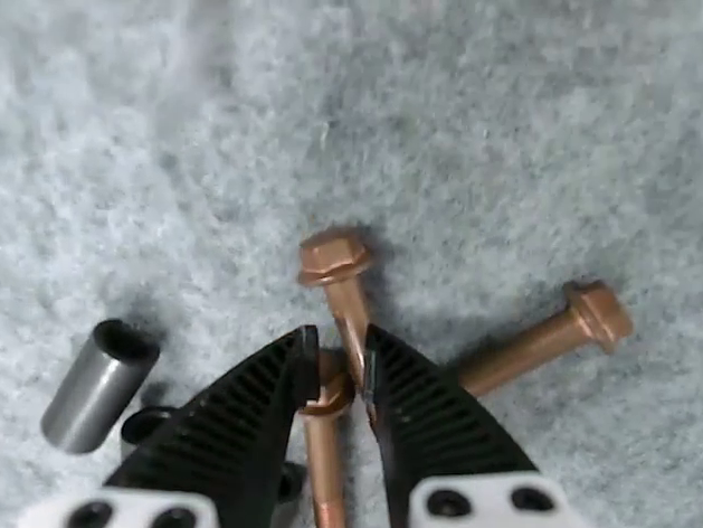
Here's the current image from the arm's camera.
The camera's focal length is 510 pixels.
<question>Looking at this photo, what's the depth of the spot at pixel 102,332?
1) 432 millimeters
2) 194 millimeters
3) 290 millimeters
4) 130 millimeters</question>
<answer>4</answer>
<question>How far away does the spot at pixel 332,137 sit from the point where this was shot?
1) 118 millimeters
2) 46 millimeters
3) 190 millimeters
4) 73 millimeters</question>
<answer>1</answer>
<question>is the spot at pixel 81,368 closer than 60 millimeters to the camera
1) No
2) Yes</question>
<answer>1</answer>
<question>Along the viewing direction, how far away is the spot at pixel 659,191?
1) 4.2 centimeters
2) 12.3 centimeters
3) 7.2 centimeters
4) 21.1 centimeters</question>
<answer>2</answer>
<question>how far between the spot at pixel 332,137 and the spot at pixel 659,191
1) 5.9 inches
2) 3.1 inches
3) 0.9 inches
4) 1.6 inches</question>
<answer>2</answer>
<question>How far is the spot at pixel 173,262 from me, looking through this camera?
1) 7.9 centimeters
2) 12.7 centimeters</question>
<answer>2</answer>
